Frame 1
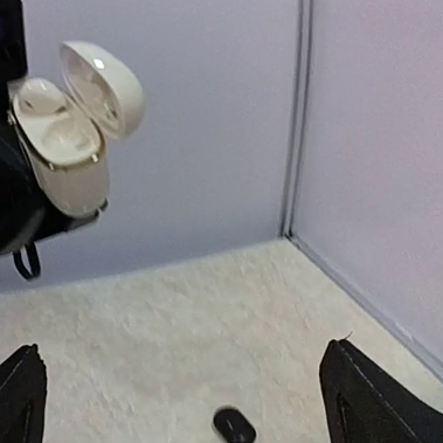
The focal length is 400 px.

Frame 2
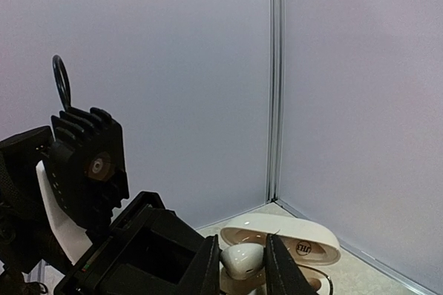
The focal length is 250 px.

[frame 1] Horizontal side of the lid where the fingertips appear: right
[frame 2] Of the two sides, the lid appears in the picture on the right.
